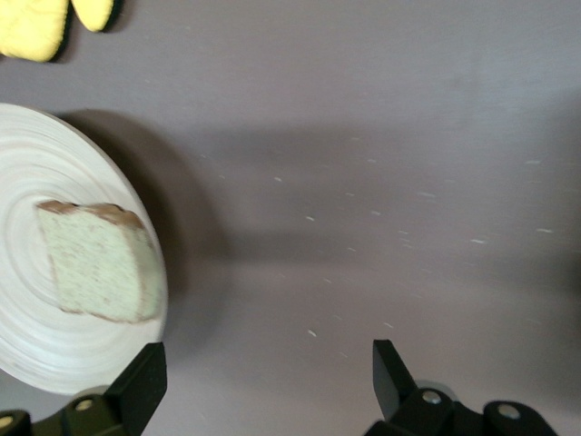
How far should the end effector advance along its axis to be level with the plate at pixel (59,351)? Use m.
0.248 meters
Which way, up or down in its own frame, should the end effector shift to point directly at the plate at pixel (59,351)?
Down
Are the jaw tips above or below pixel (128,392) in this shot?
Above
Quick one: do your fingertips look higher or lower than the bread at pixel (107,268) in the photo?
Lower
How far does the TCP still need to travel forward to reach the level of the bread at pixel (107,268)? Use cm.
15.2 centimeters
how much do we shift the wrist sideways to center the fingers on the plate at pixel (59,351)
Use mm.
Left: 271 millimeters
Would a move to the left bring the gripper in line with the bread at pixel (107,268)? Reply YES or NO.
YES
